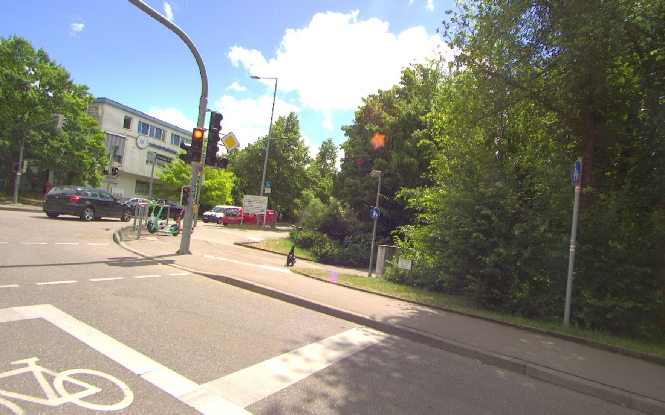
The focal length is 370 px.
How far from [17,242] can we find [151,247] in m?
2.81

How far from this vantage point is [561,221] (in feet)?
24.2

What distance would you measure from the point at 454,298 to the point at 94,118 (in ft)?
137

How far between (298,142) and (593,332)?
24272 millimetres

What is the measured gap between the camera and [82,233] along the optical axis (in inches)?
468

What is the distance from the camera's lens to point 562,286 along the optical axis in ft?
24.4

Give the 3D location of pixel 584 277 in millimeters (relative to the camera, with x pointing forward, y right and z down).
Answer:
(7319, 5060, 1362)

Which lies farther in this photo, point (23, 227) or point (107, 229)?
point (107, 229)

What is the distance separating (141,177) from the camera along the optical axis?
44175mm

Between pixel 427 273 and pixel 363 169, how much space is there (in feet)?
41.9

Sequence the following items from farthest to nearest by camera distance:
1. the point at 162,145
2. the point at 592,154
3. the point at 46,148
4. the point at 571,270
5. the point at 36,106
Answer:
the point at 162,145, the point at 46,148, the point at 36,106, the point at 592,154, the point at 571,270

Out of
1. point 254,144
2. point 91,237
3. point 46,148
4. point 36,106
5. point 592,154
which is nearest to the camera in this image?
point 592,154

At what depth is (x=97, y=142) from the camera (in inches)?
1335

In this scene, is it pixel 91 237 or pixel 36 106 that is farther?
pixel 36 106

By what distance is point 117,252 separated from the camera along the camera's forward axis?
29.5ft

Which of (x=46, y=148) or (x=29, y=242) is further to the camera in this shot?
(x=46, y=148)

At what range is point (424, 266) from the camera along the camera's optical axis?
12296 mm

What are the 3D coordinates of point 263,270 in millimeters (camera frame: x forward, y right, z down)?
(8966, -1667, 1470)

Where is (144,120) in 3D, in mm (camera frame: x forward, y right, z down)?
(42821, -21179, -9459)

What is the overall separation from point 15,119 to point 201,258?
31.3 metres

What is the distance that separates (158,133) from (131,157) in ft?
19.6

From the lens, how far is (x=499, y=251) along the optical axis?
7.24m

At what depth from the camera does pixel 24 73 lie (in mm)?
30386
